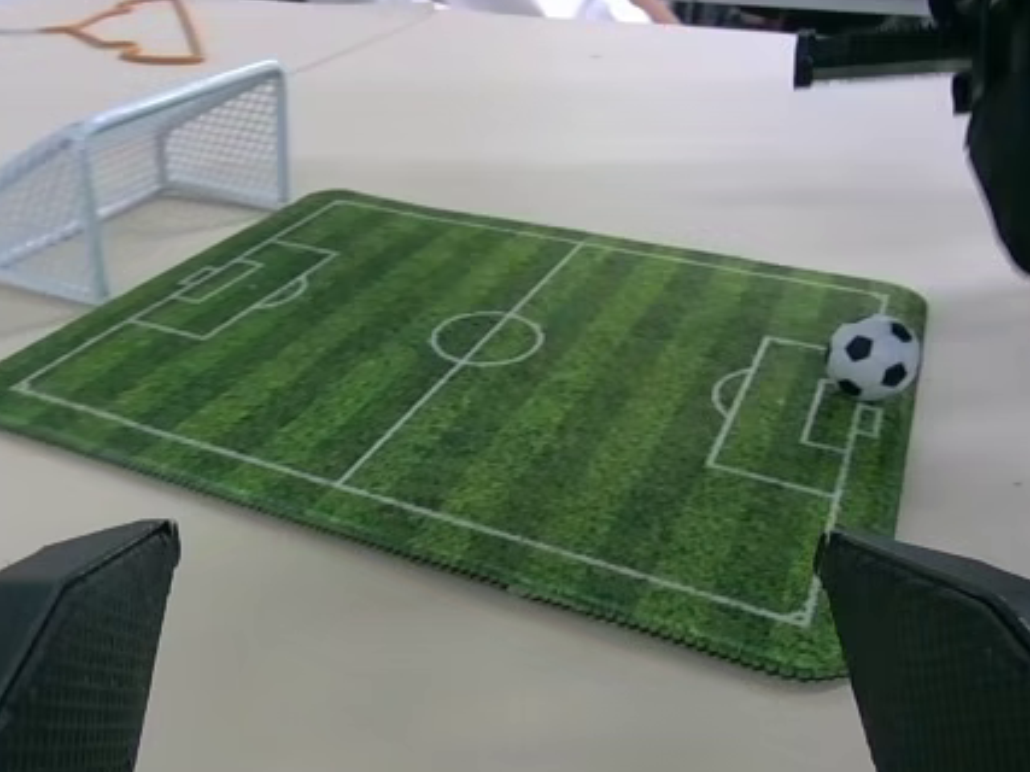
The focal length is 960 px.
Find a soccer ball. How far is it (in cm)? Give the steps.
Pixel: (874, 353)
Edge pixels: (874, 317), (874, 399)
Apparent span = 399 − 317 = 82 px
True span ≈ 2.1 cm
Distance = focal length × true span / apparent span = 960 × 2.1 / 82 = 24.6 cm
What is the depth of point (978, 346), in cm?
27.6
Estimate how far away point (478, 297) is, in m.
0.30
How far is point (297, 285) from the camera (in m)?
0.31
